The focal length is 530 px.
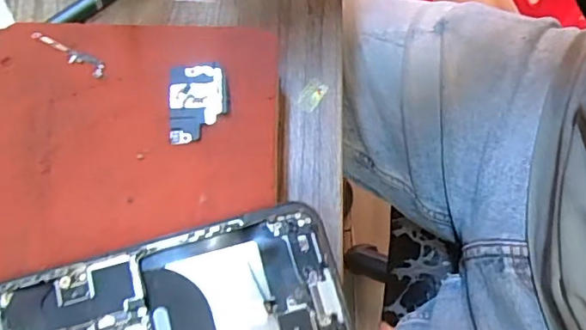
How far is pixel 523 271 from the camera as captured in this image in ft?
1.227

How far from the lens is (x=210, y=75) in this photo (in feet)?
0.667

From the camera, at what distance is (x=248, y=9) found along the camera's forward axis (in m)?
0.260

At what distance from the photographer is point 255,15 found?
0.259m

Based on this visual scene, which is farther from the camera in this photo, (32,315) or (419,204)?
(419,204)

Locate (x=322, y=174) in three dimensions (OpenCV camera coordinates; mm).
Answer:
(13, 4, 237)

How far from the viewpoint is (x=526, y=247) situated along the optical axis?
378 millimetres

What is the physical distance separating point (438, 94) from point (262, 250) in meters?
0.291

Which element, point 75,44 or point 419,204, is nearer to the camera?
point 75,44

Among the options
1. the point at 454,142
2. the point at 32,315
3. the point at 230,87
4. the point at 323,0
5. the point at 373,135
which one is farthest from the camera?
the point at 373,135

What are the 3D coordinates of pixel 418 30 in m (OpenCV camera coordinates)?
(0.107, -0.114, 0.452)

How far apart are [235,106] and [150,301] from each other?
76 millimetres

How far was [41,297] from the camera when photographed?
175mm

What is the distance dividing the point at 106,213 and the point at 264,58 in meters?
0.083

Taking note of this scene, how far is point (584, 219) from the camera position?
327 mm

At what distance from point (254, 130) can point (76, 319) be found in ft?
0.291

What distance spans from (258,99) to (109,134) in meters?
0.057

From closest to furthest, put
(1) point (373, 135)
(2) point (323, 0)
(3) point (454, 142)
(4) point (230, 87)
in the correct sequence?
(4) point (230, 87) → (2) point (323, 0) → (3) point (454, 142) → (1) point (373, 135)

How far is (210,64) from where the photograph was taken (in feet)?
0.672

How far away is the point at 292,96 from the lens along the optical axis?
0.810 ft

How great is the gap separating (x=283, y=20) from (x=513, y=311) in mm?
253

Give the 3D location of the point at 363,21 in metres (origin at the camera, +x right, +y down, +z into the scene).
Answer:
(0.063, -0.127, 0.473)

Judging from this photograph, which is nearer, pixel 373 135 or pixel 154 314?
pixel 154 314
